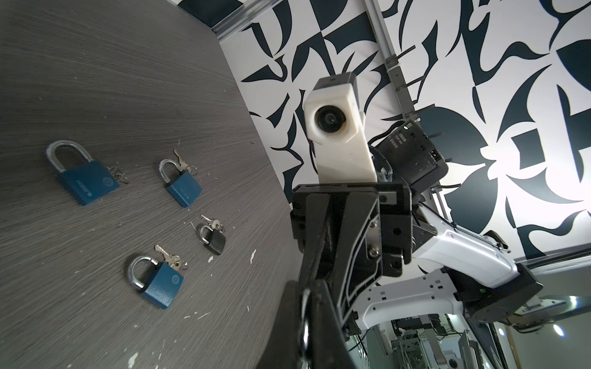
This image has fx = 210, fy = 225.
In this picture, how far from the camera is the thin silver key at (303, 307)?
=> 7.6 cm.
What is the Euclidean distance between the thin silver key at (303, 307) and the spot at pixel (504, 278)?
=> 40.1 cm.
Which has the larger distance to the camera, the spot at pixel (504, 278) or the spot at pixel (308, 81)?
=> The spot at pixel (308, 81).
Work out how far the spot at pixel (67, 175) is from the spot at pixel (419, 123).
=> 70.0 cm.
When you look at this photo, can you tell me which of the two, the spot at pixel (67, 175) or the spot at pixel (419, 123), is positioned farther away from the camera that took it?
=> The spot at pixel (419, 123).
Tell me by how much the spot at pixel (275, 38) is farther from the camera than the spot at pixel (407, 200).
=> 50.1 cm.
What's the range from the camera to the spot at pixel (315, 126)?
=> 14.0 cm.
The spot at pixel (315, 126) from the spot at pixel (308, 81), distance?
=> 58.4 cm.
